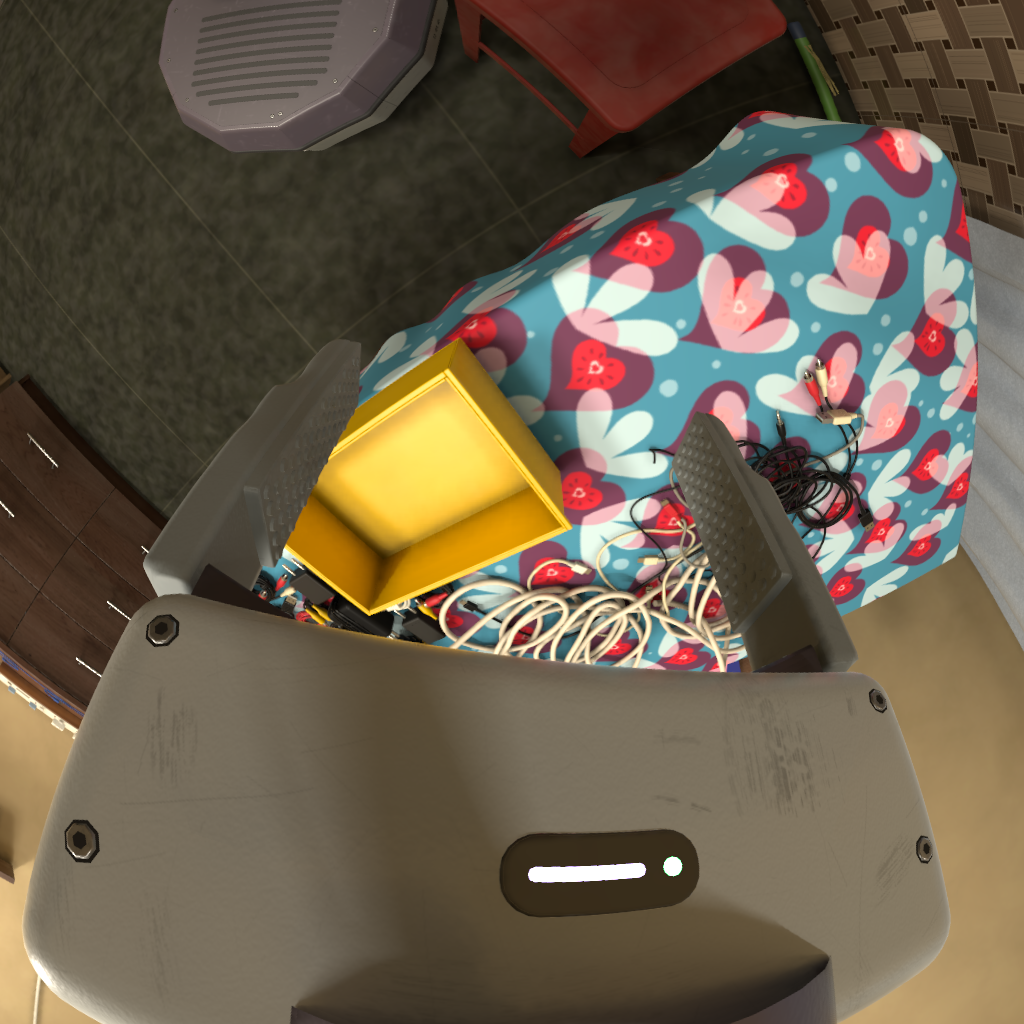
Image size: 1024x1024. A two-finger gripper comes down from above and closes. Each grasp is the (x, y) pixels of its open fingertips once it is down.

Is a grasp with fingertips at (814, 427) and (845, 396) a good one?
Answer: Yes

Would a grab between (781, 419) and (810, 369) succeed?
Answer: No

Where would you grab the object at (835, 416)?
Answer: [[814, 428], [838, 378]]

